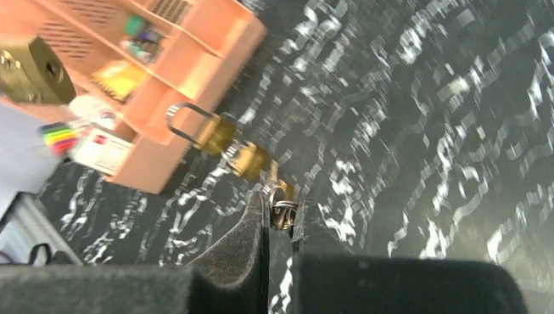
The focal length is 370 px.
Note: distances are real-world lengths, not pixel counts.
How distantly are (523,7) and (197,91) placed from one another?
46.4 centimetres

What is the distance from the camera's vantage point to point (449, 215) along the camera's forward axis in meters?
0.383

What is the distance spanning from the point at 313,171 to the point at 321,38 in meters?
0.204

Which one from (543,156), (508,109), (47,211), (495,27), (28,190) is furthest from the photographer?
(28,190)

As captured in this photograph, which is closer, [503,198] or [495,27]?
[503,198]

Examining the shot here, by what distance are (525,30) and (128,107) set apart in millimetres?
540

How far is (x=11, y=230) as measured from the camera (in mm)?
793

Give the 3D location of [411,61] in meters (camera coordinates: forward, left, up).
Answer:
(0.458, -0.173, 0.122)

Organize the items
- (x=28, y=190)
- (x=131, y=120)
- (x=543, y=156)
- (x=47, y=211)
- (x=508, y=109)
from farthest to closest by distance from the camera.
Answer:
(x=28, y=190) → (x=47, y=211) → (x=131, y=120) → (x=508, y=109) → (x=543, y=156)

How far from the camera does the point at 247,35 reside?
23.00 inches

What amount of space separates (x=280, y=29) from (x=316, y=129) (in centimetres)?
19.4

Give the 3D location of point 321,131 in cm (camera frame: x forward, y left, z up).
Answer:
(49.5, -6.0, 3.5)

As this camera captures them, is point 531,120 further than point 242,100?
No

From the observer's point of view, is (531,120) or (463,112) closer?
(531,120)

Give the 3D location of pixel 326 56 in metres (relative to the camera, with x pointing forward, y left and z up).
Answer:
(0.527, -0.072, 0.145)

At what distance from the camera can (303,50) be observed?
550mm

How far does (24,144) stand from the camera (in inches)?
30.50

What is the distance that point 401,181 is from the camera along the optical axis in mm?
420

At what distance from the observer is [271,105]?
54.8 cm

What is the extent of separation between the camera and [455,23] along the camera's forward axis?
17.47 inches

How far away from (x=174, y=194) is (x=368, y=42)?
37.2 centimetres

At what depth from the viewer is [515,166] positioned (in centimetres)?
36.4
